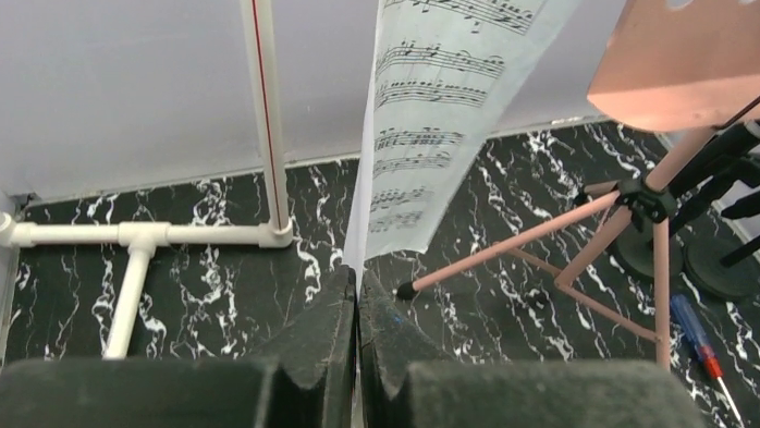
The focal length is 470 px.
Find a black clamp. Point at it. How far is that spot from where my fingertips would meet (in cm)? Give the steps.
Where the fingertips would meet: at (355, 274), depth ≈ 14.9 cm
Black clamp: at (651, 203), depth ≈ 47.2 cm
Forward = object depth − fingertip depth = 47.2 − 14.9 = 32.3 cm
Right of the fingertips ≈ 29.5 cm
Down from the fingertips ≈ -3.3 cm
Distance = √(forward² + right² + down²) = √(32.3² + 29.5² + (-3.3)²) = 43.9 cm
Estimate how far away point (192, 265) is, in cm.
66.9
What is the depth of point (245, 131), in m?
0.732
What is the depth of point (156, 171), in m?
0.741
